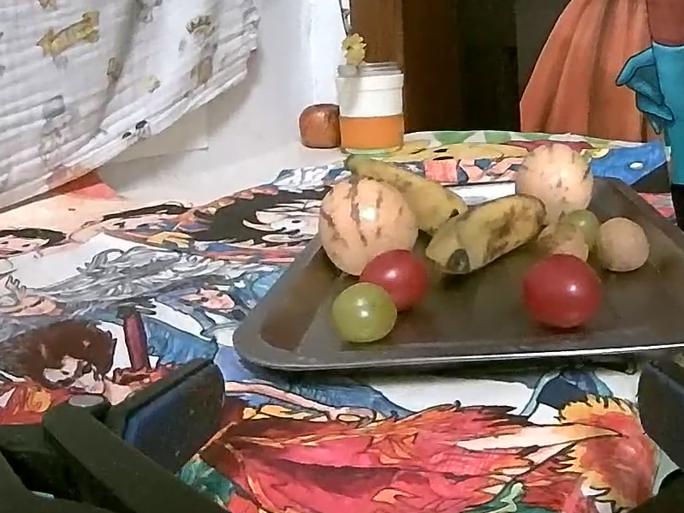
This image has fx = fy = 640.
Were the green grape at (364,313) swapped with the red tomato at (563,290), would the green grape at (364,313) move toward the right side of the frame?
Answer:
yes
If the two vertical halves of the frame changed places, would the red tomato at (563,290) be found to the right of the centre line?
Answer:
no
